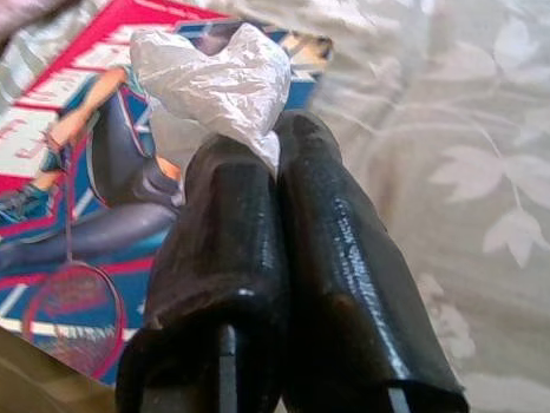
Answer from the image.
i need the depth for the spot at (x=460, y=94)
Roughly 10.8 inches
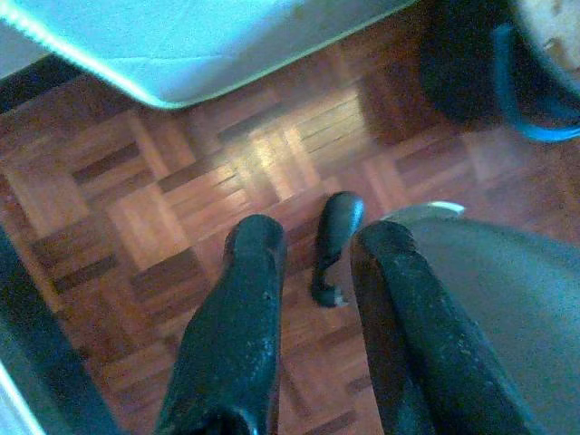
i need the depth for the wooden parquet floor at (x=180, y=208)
Roughly 25.6 inches
